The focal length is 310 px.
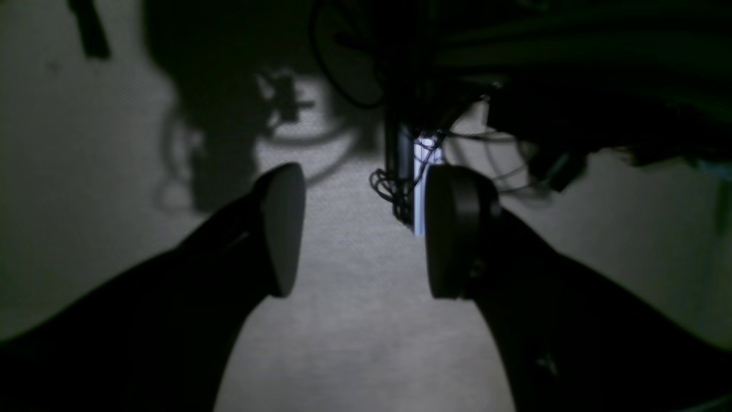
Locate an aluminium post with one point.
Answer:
(421, 188)

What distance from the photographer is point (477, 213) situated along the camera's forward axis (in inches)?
2.95
